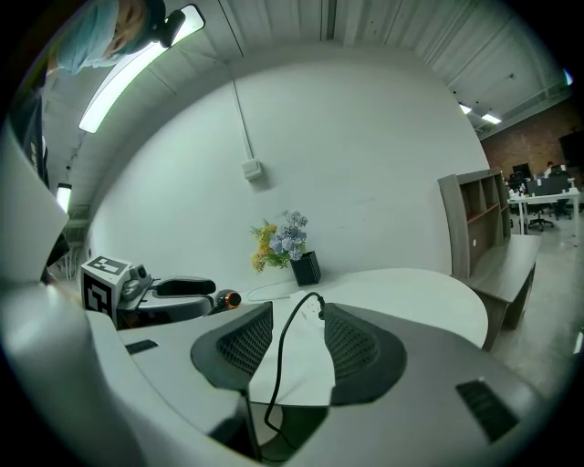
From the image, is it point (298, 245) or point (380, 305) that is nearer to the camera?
point (380, 305)

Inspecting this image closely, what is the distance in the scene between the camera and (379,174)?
0.611 m

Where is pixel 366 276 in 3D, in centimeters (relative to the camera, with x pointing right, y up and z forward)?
(27.0, -16.2, 46.6)

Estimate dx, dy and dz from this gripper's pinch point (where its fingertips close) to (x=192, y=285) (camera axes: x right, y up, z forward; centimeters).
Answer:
(-16.4, -3.5, 8.9)

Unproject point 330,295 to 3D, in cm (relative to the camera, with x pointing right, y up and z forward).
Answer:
(12.1, -20.5, 42.0)

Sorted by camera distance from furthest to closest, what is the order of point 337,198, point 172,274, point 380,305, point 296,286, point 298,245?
point 172,274 → point 337,198 → point 296,286 → point 298,245 → point 380,305

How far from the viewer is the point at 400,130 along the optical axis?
580mm

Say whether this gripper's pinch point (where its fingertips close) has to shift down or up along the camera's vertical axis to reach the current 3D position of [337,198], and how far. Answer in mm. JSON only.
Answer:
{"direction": "up", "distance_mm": 222}

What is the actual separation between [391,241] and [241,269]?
794 mm

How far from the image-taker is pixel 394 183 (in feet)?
1.981

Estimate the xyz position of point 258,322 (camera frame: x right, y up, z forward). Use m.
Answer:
(-0.024, -0.061, 0.084)

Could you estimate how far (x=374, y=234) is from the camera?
62.6 cm

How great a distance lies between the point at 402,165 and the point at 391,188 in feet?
0.540

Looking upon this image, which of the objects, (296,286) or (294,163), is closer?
(296,286)

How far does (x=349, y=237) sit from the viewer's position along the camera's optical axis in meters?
0.640

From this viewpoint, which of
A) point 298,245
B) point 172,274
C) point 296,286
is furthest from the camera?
point 172,274

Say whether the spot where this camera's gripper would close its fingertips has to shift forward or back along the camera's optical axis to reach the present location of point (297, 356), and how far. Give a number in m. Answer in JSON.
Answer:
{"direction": "forward", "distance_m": 0.112}

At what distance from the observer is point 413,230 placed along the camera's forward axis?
601 mm

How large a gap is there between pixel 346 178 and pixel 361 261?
16.46 inches

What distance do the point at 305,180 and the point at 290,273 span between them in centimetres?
46.7

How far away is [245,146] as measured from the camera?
66.4 cm

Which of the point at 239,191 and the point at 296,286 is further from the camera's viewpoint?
the point at 239,191

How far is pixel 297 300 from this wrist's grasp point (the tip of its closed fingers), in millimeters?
329

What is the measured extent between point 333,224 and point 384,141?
1.836 feet

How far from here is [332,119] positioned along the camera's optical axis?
2.027ft

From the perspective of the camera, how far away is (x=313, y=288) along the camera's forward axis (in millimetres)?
511

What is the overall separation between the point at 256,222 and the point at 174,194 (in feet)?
2.088
